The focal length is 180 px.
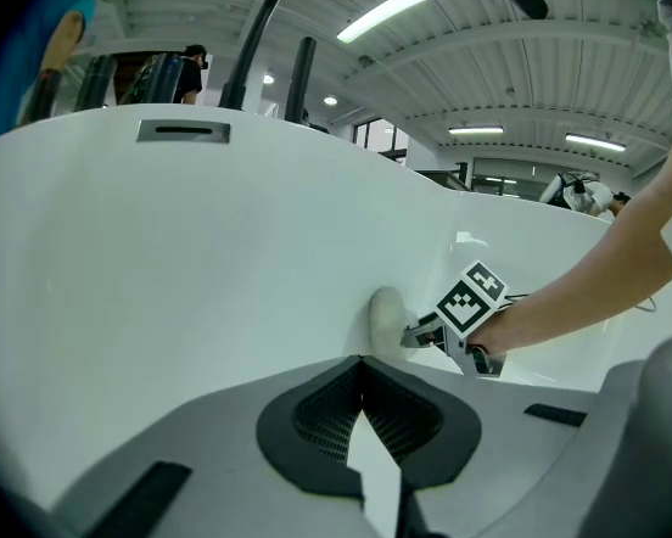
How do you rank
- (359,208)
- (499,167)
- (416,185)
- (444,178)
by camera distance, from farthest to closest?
(499,167)
(444,178)
(416,185)
(359,208)

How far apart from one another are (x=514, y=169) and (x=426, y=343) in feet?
19.273

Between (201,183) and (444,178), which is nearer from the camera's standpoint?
(201,183)

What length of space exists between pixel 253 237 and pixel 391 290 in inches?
11.03

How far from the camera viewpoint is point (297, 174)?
8.80 inches

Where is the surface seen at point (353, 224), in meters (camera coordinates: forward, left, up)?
(0.297, -0.028, 0.074)

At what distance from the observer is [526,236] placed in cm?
35.5

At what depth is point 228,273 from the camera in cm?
19.9

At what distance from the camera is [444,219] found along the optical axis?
0.490 metres

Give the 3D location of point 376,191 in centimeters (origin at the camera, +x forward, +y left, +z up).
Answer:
(31.3, -7.2, 14.2)

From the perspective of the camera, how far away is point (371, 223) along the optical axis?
1.054 ft

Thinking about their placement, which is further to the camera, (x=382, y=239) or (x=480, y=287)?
(x=382, y=239)

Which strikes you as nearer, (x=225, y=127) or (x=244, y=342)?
(x=225, y=127)

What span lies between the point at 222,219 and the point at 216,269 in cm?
5.5

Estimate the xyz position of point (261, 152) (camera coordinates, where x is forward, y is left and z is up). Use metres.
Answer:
(0.189, 0.090, 0.135)

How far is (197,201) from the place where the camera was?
164 millimetres

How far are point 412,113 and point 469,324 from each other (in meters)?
4.739

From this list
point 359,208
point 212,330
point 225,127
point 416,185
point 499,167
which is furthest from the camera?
point 499,167

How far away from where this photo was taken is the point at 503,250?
40.9 centimetres

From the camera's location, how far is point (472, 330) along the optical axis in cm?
19.8

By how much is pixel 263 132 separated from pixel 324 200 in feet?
0.392

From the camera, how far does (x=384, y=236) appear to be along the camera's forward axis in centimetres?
34.7

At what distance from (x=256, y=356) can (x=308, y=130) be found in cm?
32.1
